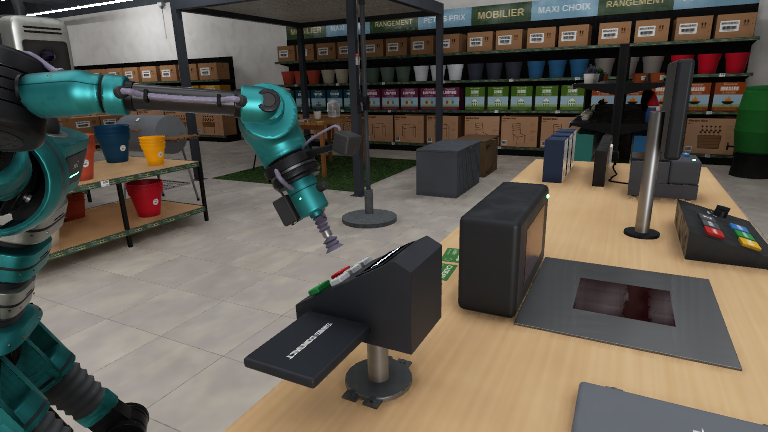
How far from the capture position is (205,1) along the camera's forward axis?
5.652m

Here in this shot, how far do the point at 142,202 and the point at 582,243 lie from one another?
395.1 centimetres

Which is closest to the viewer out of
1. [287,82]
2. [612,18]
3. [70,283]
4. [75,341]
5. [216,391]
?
[216,391]

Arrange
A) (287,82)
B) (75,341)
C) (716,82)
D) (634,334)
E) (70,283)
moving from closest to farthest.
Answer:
(634,334) → (75,341) → (70,283) → (716,82) → (287,82)

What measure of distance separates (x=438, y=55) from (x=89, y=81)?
7.157m

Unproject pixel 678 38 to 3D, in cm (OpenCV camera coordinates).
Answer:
(407.7, -245.7, 646.0)

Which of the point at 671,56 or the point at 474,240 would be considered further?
the point at 671,56

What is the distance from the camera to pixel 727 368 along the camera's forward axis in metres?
0.627

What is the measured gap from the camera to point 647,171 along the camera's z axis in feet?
3.635

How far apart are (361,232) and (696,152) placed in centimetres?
548.2

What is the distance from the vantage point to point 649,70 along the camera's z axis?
675.4 centimetres

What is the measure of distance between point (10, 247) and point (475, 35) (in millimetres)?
7779

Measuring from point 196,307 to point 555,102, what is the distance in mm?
6451

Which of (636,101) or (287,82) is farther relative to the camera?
(287,82)

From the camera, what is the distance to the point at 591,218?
1304mm

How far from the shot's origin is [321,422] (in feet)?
1.797

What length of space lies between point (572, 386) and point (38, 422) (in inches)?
38.32

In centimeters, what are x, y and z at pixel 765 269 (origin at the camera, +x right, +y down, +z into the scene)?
(76.7, 10.8, 93.8)

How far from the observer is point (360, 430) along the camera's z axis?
534 mm

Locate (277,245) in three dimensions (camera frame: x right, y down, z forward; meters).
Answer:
(-0.868, 0.240, 3.803)

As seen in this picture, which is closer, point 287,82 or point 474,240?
point 474,240

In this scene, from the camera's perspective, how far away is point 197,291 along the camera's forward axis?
2.989m

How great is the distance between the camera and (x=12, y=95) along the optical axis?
465 mm
